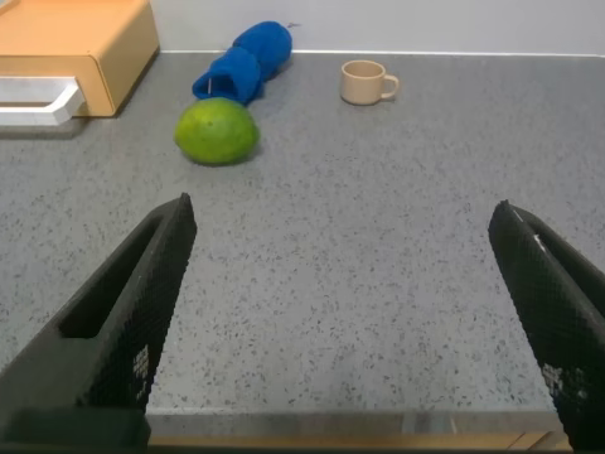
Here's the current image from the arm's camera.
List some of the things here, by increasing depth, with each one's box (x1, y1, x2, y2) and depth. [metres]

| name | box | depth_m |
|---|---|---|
| beige mug | [340, 61, 400, 105] | 0.502 |
| blue cloth | [193, 21, 291, 105] | 0.534 |

